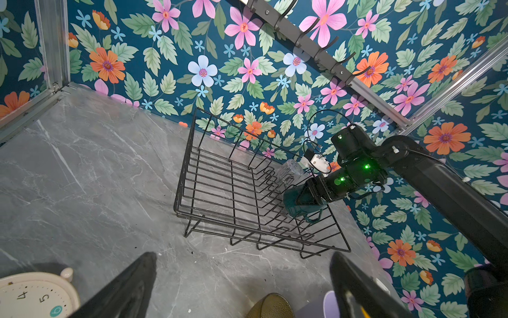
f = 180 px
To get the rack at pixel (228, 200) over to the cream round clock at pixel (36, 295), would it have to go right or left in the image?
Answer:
left
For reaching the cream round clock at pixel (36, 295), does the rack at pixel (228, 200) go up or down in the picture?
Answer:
down
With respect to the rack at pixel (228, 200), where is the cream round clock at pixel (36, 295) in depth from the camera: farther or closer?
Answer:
closer
